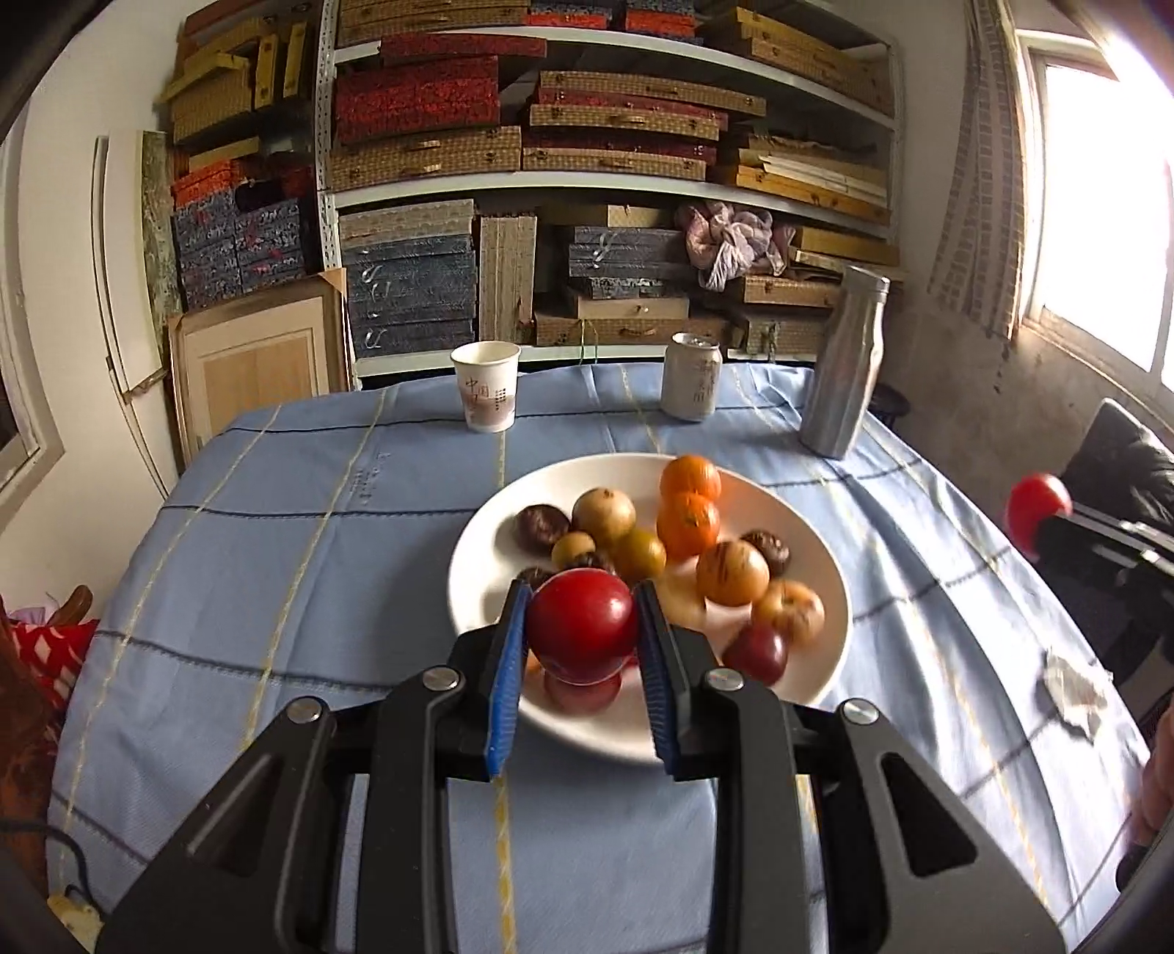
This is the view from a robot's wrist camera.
As for the white plate and the paper cup, the farther away is the paper cup.
A gripper closing on the drink can needs an opening of about 6.4 centimetres.
distance from the paper cup located at [485, 386] to the red fruit located at [582, 624] is roughly 37.6 centimetres
Between the tall metal bottle and the red fruit, the more distant from the lens is the tall metal bottle.
